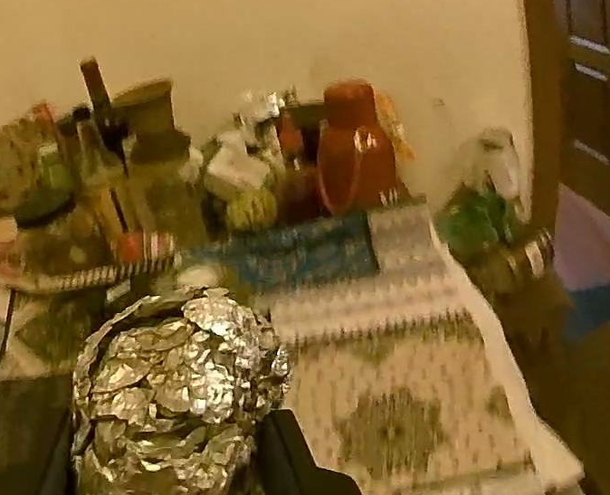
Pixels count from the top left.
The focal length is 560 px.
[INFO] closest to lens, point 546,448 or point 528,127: point 546,448
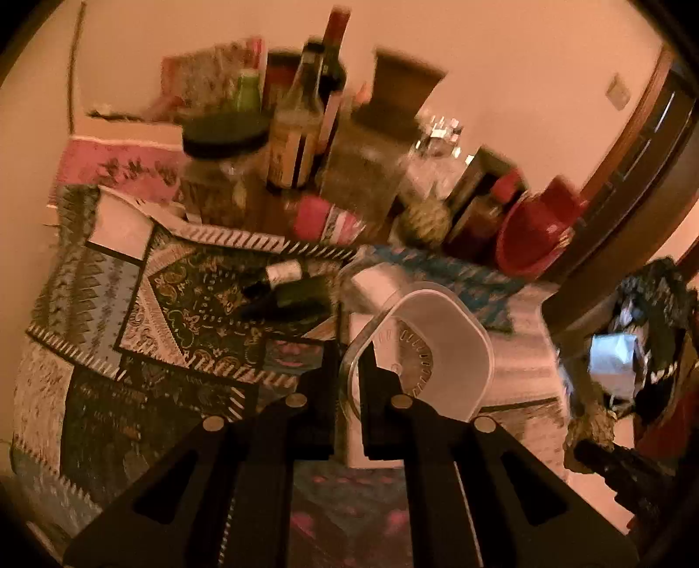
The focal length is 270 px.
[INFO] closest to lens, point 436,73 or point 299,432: point 299,432
